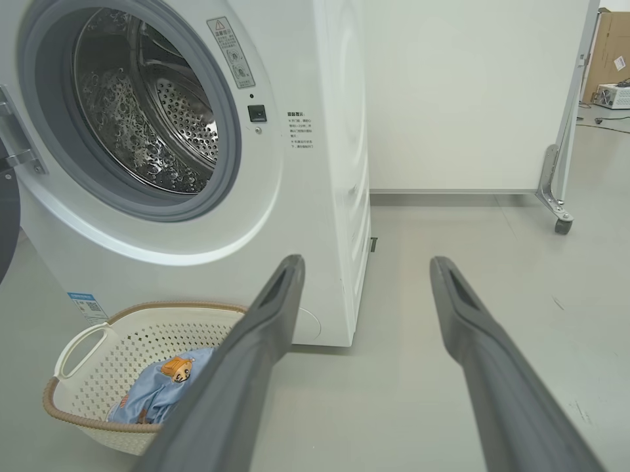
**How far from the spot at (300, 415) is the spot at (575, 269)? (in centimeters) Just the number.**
75.0

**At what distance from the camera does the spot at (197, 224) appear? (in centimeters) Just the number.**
55.0

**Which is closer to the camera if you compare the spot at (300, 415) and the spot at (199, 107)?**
spot at (300, 415)

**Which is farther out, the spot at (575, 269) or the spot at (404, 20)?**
spot at (404, 20)

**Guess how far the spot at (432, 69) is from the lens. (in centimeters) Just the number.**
88.9

